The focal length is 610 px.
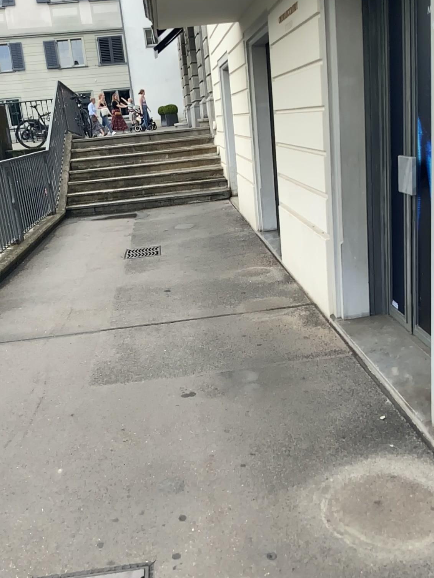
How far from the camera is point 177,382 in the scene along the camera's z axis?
3.46 metres

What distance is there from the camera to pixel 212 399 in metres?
3.21

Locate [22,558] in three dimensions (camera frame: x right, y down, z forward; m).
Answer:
(-0.69, 0.95, 2.17)

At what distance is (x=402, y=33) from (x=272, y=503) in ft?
8.06

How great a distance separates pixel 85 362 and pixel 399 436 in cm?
203

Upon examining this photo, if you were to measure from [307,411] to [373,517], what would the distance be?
844mm

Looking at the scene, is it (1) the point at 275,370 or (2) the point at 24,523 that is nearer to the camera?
(2) the point at 24,523

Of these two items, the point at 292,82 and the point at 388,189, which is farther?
the point at 292,82

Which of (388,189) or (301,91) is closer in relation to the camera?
(388,189)

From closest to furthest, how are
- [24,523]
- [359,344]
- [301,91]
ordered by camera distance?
[24,523], [359,344], [301,91]

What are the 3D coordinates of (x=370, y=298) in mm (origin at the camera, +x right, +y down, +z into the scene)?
(1006, 64, 4010)

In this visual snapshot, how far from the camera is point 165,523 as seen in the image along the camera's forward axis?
7.48 ft

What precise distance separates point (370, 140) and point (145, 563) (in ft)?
8.98

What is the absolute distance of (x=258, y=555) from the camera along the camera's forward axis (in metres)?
2.06

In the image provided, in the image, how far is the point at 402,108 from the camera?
337 centimetres

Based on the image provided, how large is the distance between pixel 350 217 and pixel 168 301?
170cm

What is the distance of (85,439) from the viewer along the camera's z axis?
9.58 feet

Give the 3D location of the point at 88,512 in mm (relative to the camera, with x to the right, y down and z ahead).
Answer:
(-501, 868, 2388)

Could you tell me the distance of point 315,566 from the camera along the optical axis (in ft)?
6.50

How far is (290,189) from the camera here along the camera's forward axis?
16.2ft

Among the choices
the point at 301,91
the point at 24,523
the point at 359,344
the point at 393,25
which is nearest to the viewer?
the point at 24,523

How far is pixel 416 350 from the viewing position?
350 centimetres

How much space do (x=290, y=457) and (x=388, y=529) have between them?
59cm
